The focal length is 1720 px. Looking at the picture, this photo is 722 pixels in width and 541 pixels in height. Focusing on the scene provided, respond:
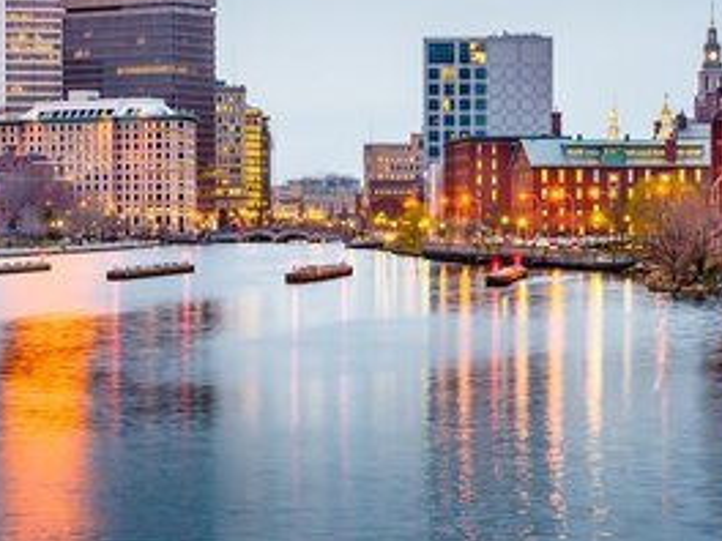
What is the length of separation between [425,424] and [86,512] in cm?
1869

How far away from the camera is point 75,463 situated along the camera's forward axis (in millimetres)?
49510

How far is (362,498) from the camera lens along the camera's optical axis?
44017 millimetres

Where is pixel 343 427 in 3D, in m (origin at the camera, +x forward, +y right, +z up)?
(57.65, -0.60, -5.26)

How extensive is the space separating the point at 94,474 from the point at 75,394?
67.8 feet

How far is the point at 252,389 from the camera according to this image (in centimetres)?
6986

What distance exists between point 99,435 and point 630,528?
21.2 metres

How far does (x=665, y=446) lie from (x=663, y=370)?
23.1m

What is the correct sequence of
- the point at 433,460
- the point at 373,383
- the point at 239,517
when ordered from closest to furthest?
the point at 239,517, the point at 433,460, the point at 373,383

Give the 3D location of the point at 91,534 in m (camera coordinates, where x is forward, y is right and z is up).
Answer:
(39.34, -6.15, -6.03)

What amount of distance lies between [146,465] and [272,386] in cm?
2222

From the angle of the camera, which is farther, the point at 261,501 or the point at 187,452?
the point at 187,452

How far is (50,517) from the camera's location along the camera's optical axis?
135 ft

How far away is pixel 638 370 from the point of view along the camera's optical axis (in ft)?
248

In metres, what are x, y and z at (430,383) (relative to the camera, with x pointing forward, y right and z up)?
(72.06, 2.91, -4.74)

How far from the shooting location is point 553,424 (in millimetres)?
57879

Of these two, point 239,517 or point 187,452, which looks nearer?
point 239,517

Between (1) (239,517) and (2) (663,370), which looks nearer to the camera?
(1) (239,517)

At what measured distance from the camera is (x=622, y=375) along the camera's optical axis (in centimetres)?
7333

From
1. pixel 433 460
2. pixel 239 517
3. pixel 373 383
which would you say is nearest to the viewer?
pixel 239 517

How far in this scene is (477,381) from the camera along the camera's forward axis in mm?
73032

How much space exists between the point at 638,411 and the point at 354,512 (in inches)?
845

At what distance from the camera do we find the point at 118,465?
49067mm
